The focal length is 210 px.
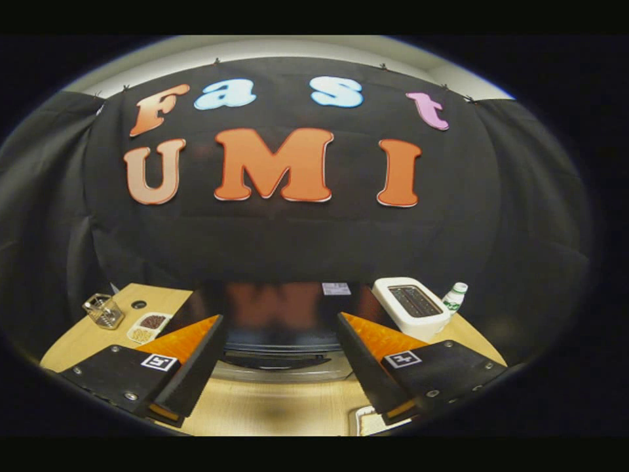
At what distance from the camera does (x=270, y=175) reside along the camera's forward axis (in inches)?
24.40

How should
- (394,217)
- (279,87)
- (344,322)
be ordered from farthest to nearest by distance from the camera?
(394,217)
(279,87)
(344,322)

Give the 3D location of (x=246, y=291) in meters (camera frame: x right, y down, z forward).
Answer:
(-0.119, 0.112, 0.352)

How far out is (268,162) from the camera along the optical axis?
1.987ft

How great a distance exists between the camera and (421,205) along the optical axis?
0.693m

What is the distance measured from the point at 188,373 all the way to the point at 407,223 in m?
0.765

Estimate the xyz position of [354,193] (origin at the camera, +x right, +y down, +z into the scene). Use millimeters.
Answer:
(128, -153, 663)

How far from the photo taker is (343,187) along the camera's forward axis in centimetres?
65.3

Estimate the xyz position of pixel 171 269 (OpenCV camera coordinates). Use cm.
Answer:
(-56.3, 15.2, 70.9)

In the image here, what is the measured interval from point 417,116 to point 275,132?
0.503 m

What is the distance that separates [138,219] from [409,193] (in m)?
1.010

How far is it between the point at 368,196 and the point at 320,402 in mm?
643

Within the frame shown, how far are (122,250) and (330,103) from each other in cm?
106.7

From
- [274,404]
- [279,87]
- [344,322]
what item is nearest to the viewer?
[344,322]

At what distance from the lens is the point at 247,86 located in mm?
498

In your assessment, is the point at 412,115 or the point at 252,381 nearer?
the point at 252,381

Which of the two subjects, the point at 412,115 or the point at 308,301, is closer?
the point at 308,301

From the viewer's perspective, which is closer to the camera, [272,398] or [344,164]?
[272,398]

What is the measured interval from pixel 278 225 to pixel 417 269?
0.563 meters

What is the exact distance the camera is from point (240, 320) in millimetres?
268

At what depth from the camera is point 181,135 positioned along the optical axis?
54.0 centimetres

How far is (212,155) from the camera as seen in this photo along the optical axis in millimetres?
578

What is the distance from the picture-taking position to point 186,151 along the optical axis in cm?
56.4
